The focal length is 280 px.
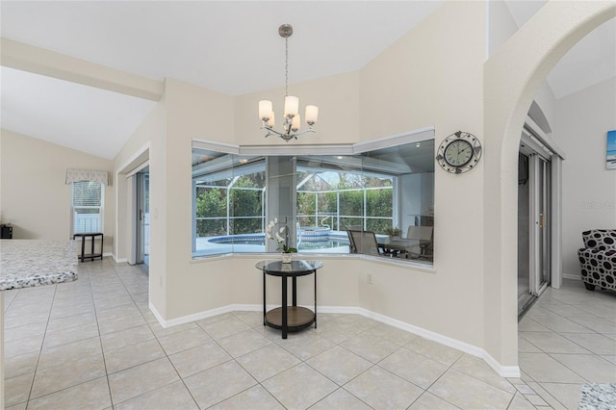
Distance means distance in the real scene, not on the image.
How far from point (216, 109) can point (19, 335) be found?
3.22 meters

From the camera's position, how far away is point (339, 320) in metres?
3.23

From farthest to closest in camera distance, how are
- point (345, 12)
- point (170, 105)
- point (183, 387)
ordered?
point (170, 105) → point (345, 12) → point (183, 387)

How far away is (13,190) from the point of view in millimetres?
6316

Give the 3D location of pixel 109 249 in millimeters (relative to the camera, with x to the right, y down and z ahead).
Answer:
(-5292, 1192, 7410)

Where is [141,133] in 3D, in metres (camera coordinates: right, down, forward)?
(-2.56, -1.11, 4.29)

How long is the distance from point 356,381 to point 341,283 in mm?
1422

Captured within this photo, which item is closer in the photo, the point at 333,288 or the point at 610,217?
the point at 333,288

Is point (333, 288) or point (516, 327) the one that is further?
point (333, 288)

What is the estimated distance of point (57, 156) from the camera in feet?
22.1

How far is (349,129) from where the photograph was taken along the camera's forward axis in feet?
11.4

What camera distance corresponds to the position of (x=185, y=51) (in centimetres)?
276

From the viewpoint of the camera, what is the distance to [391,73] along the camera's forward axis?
307cm

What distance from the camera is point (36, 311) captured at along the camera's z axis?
360cm

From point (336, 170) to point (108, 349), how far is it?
3066mm

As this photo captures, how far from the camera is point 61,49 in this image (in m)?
2.60

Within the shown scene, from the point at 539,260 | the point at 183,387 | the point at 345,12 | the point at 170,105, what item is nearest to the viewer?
the point at 183,387

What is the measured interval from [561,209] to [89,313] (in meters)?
7.49

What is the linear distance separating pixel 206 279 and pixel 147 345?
2.92 feet

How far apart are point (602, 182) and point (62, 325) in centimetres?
805

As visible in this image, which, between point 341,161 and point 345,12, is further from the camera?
point 341,161

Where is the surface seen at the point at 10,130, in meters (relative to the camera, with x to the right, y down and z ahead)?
(-6.71, -1.68, 6.27)

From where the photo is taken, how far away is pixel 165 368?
7.53ft
